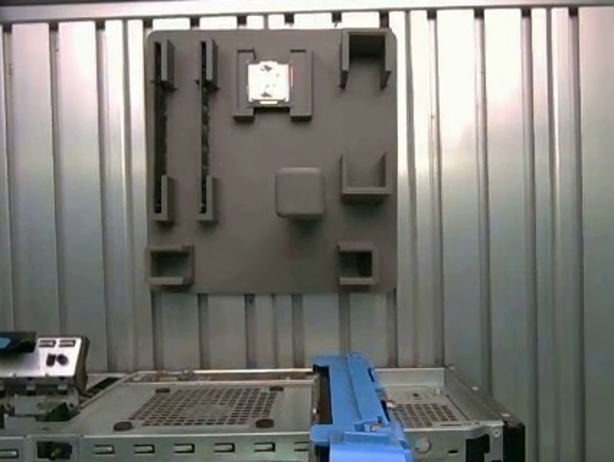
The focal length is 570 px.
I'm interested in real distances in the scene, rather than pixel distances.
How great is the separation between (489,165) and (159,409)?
32.4 cm

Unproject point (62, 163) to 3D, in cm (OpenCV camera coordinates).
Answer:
(-20.7, -5.6, 49.3)

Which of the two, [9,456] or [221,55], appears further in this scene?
[221,55]

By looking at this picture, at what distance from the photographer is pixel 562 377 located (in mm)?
471

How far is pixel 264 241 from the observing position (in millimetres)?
477

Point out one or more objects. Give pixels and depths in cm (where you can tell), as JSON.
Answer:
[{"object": "blue rail", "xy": [359, 448], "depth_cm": 12.9}, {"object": "grey fixture plate", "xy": [270, 159]}]

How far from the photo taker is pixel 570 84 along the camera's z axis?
0.482 meters

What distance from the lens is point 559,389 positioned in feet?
1.545

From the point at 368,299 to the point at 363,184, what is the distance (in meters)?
0.097

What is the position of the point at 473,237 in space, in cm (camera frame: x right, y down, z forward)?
(14.1, 0.6, 47.9)

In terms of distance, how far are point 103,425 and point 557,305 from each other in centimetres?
36.6

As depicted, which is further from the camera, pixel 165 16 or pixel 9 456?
pixel 165 16

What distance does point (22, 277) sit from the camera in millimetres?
491

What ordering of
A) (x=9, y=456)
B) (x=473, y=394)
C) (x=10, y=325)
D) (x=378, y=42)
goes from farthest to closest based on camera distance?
(x=10, y=325), (x=378, y=42), (x=473, y=394), (x=9, y=456)

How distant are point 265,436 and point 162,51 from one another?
1.018 ft

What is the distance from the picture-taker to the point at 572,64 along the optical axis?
0.483 meters

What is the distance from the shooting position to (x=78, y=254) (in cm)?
49.0

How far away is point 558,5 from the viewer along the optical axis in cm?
48.6
